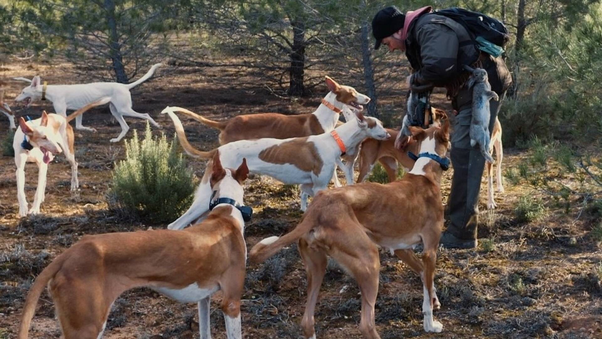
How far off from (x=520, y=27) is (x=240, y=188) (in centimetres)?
907

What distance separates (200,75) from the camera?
1781 centimetres

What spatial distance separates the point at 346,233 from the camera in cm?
484

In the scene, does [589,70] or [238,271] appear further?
[589,70]

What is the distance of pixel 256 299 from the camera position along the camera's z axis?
6.00 meters

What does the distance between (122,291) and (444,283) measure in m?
2.84

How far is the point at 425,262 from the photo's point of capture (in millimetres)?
5457

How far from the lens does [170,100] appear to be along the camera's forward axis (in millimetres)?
15766

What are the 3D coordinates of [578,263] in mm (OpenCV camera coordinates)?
(2366, 804, 6555)

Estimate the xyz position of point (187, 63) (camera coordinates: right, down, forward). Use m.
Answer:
(-2.57, -2.40, 17.45)

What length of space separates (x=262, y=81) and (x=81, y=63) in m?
3.75

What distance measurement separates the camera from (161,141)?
8516 mm

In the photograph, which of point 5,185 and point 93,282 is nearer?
point 93,282

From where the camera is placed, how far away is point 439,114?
727 centimetres

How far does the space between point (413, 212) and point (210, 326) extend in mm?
1666

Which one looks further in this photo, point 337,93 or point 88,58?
point 88,58

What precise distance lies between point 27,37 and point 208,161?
7.05 m

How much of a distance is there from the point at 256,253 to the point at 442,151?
208 cm

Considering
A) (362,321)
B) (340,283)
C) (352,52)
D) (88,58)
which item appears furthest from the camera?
(88,58)

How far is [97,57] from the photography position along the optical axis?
51.5 feet

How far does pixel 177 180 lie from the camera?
8.23 meters

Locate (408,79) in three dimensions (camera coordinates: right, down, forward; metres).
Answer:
(0.97, -0.82, 6.98)

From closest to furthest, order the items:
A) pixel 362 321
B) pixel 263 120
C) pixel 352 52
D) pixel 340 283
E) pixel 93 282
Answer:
pixel 93 282 → pixel 362 321 → pixel 340 283 → pixel 263 120 → pixel 352 52
